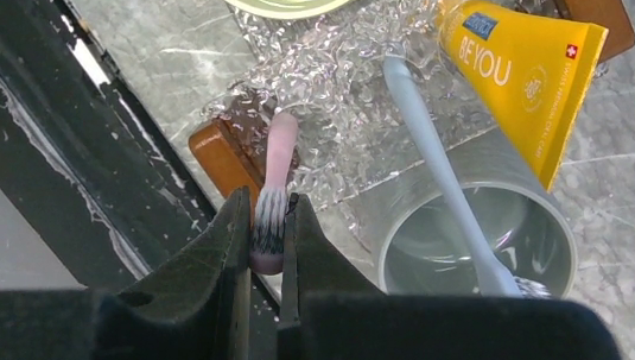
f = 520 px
Give me the depth of the surface at (621,107).
[1] 0.202 m
[2] 0.641 m
[3] 0.436 m
[4] 0.297 m
Answer: 4
Give me the depth of the surface at (70,235).
[1] 0.854 m
[2] 0.551 m
[3] 0.356 m
[4] 1.322 m
Answer: 3
Give me the depth of the surface at (398,270).
[1] 0.160 m
[2] 0.297 m
[3] 1.021 m
[4] 0.551 m
Answer: 2
Give me the depth of the surface at (322,182).
[1] 0.149 m
[2] 0.325 m
Answer: 2
Give me the depth of the surface at (529,147).
[1] 0.157 m
[2] 0.340 m
[3] 0.739 m
Answer: 1
Give me the depth of the surface at (430,118).
[1] 0.309 m
[2] 0.435 m
[3] 0.219 m
[4] 0.155 m
Answer: 3
Tell me the distance from the camera to the surface at (500,102).
[1] 0.804 m
[2] 1.719 m
[3] 0.176 m
[4] 0.376 m
Answer: 3
